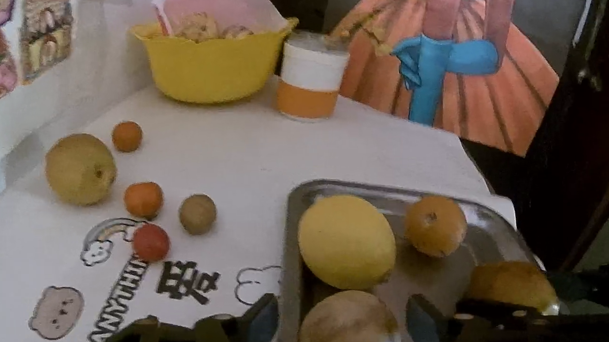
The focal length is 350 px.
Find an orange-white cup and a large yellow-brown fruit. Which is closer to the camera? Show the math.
Orange-white cup: pixel (314, 65), depth ~ 38.8 cm
Large yellow-brown fruit: pixel (345, 241), depth ~ 19.6 cm
Compare the depths: 19.6 < 38.8
Answer: large yellow-brown fruit
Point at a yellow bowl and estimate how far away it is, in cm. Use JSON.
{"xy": [214, 70], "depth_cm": 35.3}
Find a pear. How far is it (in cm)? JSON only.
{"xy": [80, 166], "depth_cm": 19.2}
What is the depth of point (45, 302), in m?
0.144
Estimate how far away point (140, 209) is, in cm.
21.4
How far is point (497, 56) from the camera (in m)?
0.702
